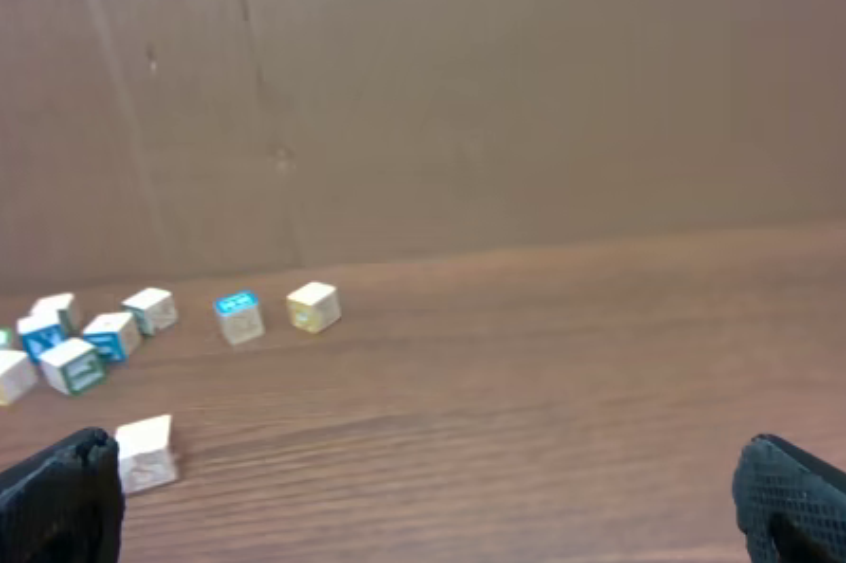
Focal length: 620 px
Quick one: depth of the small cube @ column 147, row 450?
~14.1in.
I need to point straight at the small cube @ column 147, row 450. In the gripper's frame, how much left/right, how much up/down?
Left by 6.9in, down by 7.5in.
